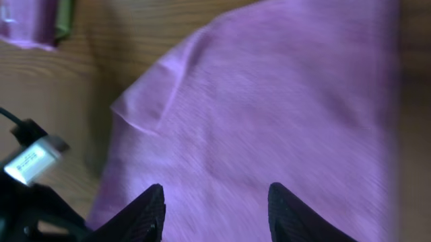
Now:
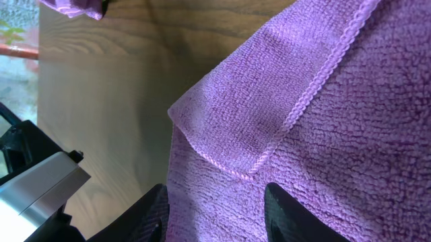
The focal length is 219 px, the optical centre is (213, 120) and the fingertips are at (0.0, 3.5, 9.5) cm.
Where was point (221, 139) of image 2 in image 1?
[142, 115]
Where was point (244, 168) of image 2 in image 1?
[153, 127]
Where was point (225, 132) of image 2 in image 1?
[143, 111]
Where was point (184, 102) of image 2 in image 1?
[120, 100]
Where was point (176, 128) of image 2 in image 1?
[116, 114]
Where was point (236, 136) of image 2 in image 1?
[148, 113]
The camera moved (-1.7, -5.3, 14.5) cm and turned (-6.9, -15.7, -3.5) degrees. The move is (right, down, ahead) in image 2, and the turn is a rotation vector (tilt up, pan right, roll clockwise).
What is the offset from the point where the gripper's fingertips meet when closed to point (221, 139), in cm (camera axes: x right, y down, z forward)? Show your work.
In image 1: (142, 115)
Lens distortion: small
Corrected for the turn = (142, 115) rotated by (6.9, 15.7, 3.5) degrees = (205, 87)
Disparity in y = 87 - 139 = -52 px
Pixels from centre = 87 - 120 = -33 px
Depth = (focal length * move down - pixels from centre * move ahead) / disparity = (219 * (-5.3) - (-33) * 14.5) / (-52) = (-1160.7 - (-478.5)) / (-52) = -682.2 / (-52) = 13.1 cm
Right of the camera = (x - centre x) * depth / focal length = (221 - 213) * 13.1 / 219 = 0.5 cm
Down from the camera = (y - centre y) * depth / focal length = (139 - 120) * 13.1 / 219 = 1.1 cm
From the fingertips = (right, down, depth) - fingertips = (0.5, 1.1, 13.1) - (0.0, 3.5, 9.5) = (0.5, -2.4, 3.6) cm
Would closing now pinch that exact spot? no
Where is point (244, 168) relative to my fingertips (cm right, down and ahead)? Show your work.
In image 1: (153, 127)
Lens distortion: small
Corrected for the turn = (153, 127) rotated by (6.9, 15.7, 3.5) degrees = (215, 99)
Disparity in y = 99 - 168 = -69 px
Pixels from centre = 99 - 120 = -21 px
Depth = (focal length * move down - pixels from centre * move ahead) / disparity = (219 * (-5.3) - (-21) * 14.5) / (-69) = (-1160.7 - (-304.5)) / (-69) = -856.2 / (-69) = 12.4 cm
Right of the camera = (x - centre x) * depth / focal length = (244 - 213) * 12.4 / 219 = 1.8 cm
Down from the camera = (y - centre y) * depth / focal length = (168 - 120) * 12.4 / 219 = 2.7 cm
From the fingertips = (right, down, depth) - fingertips = (1.8, 2.7, 12.4) - (0.0, 3.5, 9.5) = (1.8, -0.8, 2.9) cm
Would closing now pinch that exact spot? no
